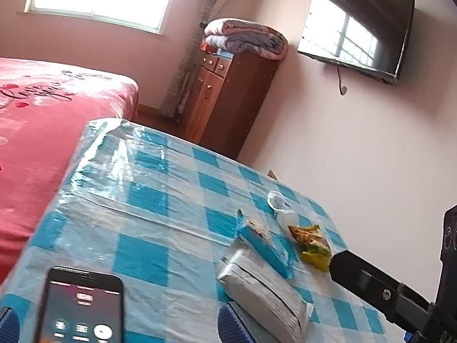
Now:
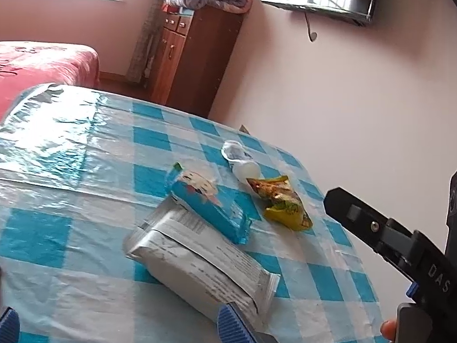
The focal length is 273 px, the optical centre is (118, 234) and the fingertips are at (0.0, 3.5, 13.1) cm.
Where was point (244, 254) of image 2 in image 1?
[290, 286]
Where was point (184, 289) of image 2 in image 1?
[254, 309]
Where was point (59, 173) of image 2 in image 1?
[150, 208]
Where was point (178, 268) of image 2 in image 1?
[252, 292]
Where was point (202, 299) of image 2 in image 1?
[267, 317]
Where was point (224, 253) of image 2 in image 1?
[279, 284]
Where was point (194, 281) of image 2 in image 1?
[263, 303]
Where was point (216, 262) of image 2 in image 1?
[275, 290]
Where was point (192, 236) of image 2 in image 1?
[258, 269]
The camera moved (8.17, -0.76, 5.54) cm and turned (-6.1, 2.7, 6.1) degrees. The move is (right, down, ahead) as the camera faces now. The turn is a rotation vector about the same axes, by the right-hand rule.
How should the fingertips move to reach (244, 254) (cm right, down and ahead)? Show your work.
Same point in image 1: (290, 286)
Lens distortion: too large to triangulate
Depth by eye ~ 23.5 cm
Right of the camera ~ 11.8 cm
Down from the camera ~ 1.9 cm
From the fingertips = (right, down, depth) - fingertips = (11.8, 1.9, 23.5) - (0.0, 3.5, 13.1) = (11.8, -1.6, 10.4) cm
Would the fingertips close on that exact spot? no
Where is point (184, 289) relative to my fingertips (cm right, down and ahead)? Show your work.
Same point in image 1: (254, 309)
Lens distortion: too large to triangulate
Depth by eye ~ 19.7 cm
Right of the camera ~ 5.0 cm
Down from the camera ~ 4.2 cm
From the fingertips = (right, down, depth) - fingertips = (5.0, 4.2, 19.7) - (0.0, 3.5, 13.1) = (5.0, 0.7, 6.6) cm
Would the fingertips close on that exact spot? no
